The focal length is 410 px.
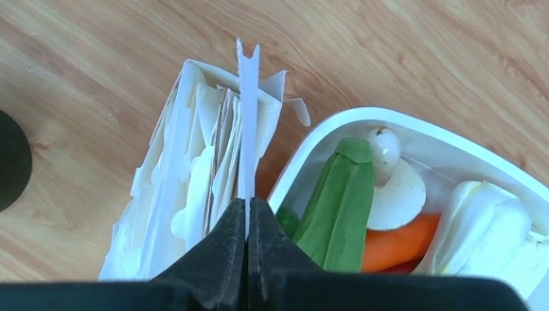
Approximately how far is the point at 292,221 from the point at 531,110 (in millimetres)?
264

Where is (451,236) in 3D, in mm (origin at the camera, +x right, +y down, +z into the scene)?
(135, 62, 319)

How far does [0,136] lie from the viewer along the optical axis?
0.916 feet

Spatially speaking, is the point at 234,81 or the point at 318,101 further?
the point at 318,101

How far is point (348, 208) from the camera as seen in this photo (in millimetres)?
272

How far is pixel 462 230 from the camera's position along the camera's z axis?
312mm

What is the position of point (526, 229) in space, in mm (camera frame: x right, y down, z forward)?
(183, 54, 305)

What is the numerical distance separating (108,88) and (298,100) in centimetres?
15.5

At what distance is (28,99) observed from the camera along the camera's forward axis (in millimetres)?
302

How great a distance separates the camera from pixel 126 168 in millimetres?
322

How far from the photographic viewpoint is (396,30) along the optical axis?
364mm

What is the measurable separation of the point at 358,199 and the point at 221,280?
207mm

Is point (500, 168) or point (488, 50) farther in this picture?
point (488, 50)

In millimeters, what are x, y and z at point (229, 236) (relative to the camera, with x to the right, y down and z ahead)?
(-11, 20, 102)

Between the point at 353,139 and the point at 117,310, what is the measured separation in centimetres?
25.5

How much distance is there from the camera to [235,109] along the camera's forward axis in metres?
0.221

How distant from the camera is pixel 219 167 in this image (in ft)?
0.756

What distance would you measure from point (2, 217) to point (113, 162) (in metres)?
0.096

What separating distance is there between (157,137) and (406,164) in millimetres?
202

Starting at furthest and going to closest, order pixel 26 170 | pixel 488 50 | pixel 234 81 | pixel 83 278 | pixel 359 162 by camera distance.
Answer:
1. pixel 488 50
2. pixel 83 278
3. pixel 26 170
4. pixel 359 162
5. pixel 234 81

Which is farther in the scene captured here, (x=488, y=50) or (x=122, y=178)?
(x=488, y=50)

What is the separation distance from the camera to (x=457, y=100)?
38.2 centimetres

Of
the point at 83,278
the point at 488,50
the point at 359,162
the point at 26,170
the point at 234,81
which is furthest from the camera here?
the point at 488,50
